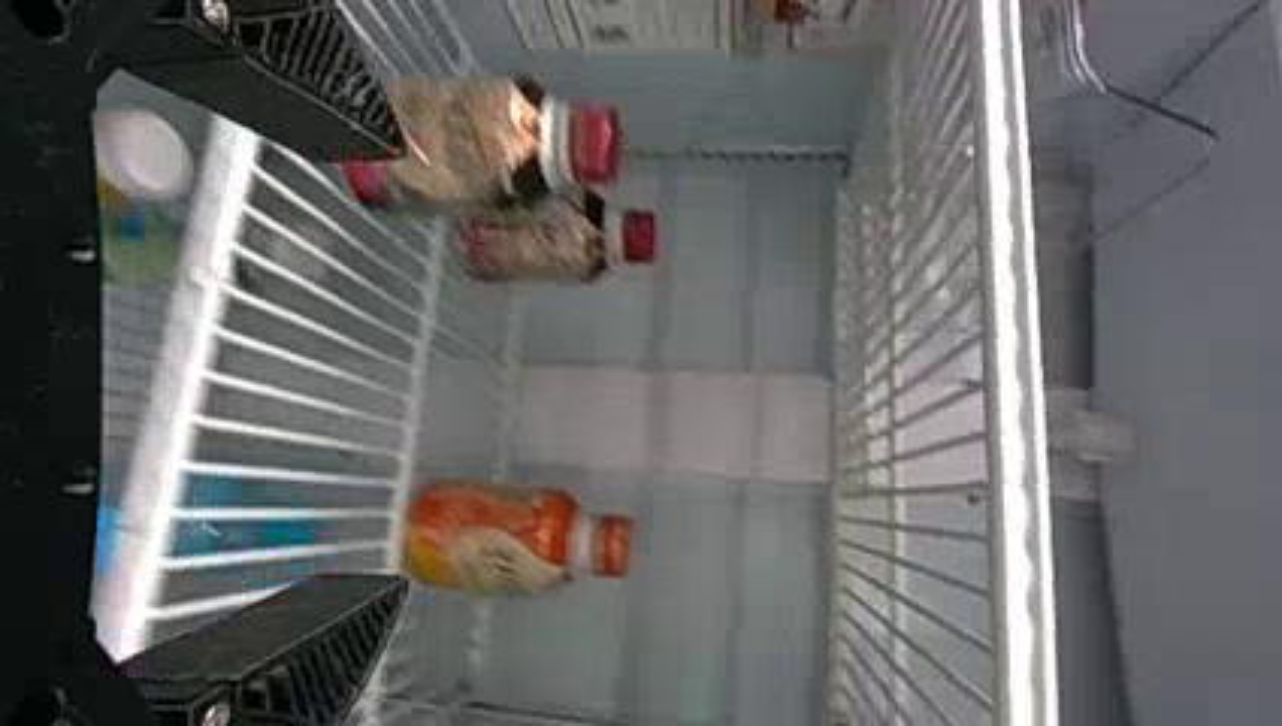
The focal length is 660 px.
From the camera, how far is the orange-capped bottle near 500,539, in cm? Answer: around 37.3 cm
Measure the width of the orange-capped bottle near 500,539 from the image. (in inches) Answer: around 2.4 in
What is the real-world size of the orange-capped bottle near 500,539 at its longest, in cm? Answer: around 13.0 cm
